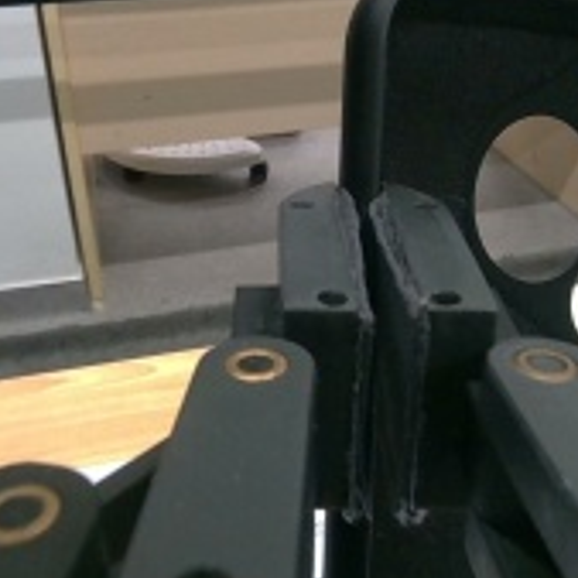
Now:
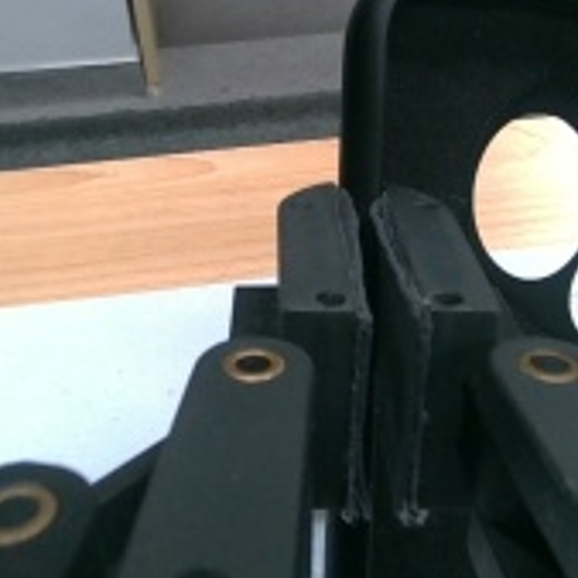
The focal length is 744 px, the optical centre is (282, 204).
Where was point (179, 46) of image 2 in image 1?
[121, 262]
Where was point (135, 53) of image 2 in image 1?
[79, 271]
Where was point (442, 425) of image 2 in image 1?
on the gripper
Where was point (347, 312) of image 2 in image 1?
on the gripper
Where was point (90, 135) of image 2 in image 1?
[36, 350]
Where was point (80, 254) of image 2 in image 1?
[50, 443]
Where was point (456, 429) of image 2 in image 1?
on the gripper
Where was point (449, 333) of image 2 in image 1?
on the gripper
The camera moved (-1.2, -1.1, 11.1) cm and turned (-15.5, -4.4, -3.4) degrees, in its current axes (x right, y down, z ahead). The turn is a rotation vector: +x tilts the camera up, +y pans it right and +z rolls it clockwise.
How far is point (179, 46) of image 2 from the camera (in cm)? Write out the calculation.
Same point in image 1: (121, 262)
Lens distortion: small
Without the rotation = (121, 262) rotated by (15.5, 4.4, 3.4) degrees = (181, 51)
Parallax in y = 51 - 46 = 5 px, too small to triangulate
Estimated depth ≈ 154.7 cm
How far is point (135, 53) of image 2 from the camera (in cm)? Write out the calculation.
Same point in image 1: (79, 271)
Lens distortion: small
Without the rotation = (79, 271) rotated by (15.5, 4.4, 3.4) degrees = (139, 58)
Parallax in y = 58 - 53 = 5 px, too small to triangulate
Estimated depth ≈ 136.8 cm
